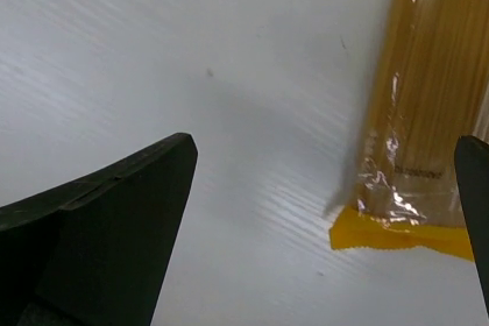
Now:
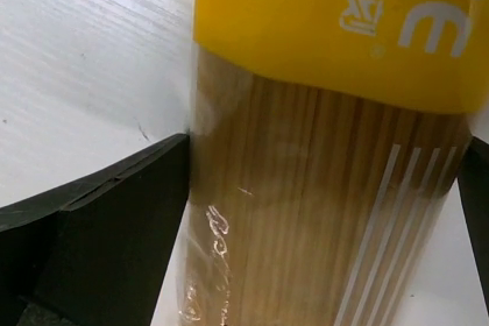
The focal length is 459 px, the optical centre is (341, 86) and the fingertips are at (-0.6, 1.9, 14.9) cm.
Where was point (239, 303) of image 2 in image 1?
[407, 145]
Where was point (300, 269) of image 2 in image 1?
[450, 111]
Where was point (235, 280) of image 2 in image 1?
[408, 126]
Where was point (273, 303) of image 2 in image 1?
[429, 143]
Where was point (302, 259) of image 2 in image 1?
[452, 105]
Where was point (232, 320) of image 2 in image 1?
[401, 161]
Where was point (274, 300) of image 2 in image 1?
[430, 141]
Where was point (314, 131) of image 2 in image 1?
[468, 13]
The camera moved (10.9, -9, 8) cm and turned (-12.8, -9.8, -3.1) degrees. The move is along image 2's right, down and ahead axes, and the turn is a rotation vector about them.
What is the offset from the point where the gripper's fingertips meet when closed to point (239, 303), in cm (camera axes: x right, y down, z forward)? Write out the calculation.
In image 1: (407, 145)
Lens distortion: small
With the camera's turn undone = (407, 145) rotated by (12.8, 9.8, 3.1) degrees = (489, 48)
Shift in y = 48 - 303 = -255 px
Pixels from centre = 48 - 86 = -38 px
Depth = (focal length · move down - pixels from centre · move ahead) / shift = (459 · (-9) - (-38) · 8) / (-255) = (-4131 - (-304)) / (-255) = -3827 / (-255) = 15.0 cm
Right of the camera = (x - centre x) · depth / focal length = (239 - 341) · 15.0 / 459 = -3.3 cm
Down from the camera = (y - centre y) · depth / focal length = (303 - 86) · 15.0 / 459 = 7.1 cm
From the fingertips = (right, down, depth) - fingertips = (-3.3, 7.1, 15.0) - (-0.6, 1.9, 14.9) = (-2.7, 5.2, 0.1) cm
Between the fingers? no
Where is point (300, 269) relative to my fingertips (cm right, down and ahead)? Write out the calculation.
In image 1: (450, 111)
Lens distortion: small
With the camera's turn undone = (450, 111) rotated by (12.8, 9.8, 3.1) degrees = (541, 14)
Shift in y = 14 - 269 = -255 px
Pixels from centre = 14 - 86 = -72 px
Depth = (focal length · move down - pixels from centre · move ahead) / shift = (459 · (-9) - (-72) · 8) / (-255) = (-4131 - (-576)) / (-255) = -3555 / (-255) = 13.9 cm
Right of the camera = (x - centre x) · depth / focal length = (300 - 341) · 13.9 / 459 = -1.2 cm
Down from the camera = (y - centre y) · depth / focal length = (269 - 86) · 13.9 / 459 = 5.5 cm
From the fingertips = (right, down, depth) - fingertips = (-1.2, 5.5, 13.9) - (-0.6, 1.9, 14.9) = (-0.6, 3.6, -1.0) cm
Between the fingers? maybe
